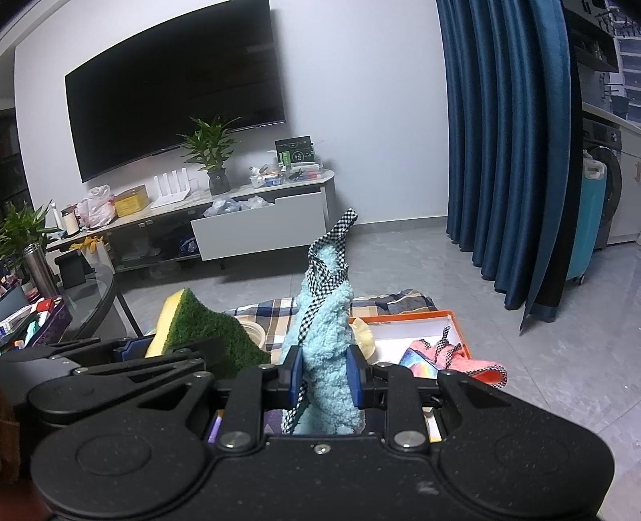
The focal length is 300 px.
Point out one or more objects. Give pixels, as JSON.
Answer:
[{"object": "glass table", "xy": [80, 297]}, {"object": "orange-rimmed white tray", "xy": [405, 319]}, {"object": "pink cloth", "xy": [461, 355]}]

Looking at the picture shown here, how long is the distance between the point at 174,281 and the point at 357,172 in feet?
4.14

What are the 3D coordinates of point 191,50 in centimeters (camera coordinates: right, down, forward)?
(-72.1, -126.9, 116.0)

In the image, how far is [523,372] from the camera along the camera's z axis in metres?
0.80

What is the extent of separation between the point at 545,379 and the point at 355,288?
900 mm

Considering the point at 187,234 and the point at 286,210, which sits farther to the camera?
the point at 187,234

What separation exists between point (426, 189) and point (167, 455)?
195.8 cm

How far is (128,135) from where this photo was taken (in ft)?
4.40

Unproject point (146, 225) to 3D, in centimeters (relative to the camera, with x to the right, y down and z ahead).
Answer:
(-91.7, -28.8, 134.7)

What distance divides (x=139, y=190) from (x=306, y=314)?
5.891 feet

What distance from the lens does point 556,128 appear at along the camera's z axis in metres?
0.65

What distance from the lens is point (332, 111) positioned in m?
1.49

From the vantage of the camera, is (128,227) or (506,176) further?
(128,227)

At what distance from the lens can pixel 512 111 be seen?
883 mm

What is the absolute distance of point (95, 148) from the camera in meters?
1.33

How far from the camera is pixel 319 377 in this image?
0.13 m

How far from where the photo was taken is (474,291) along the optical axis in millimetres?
1229

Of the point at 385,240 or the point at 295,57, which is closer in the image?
the point at 295,57
